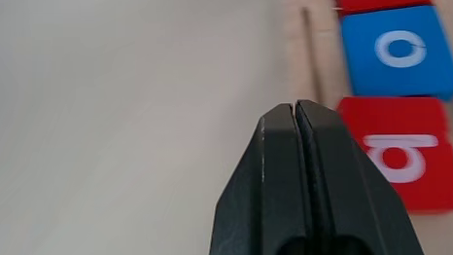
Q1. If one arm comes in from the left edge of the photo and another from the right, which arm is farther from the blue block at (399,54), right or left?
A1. left

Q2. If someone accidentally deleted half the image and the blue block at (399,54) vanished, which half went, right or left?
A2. right

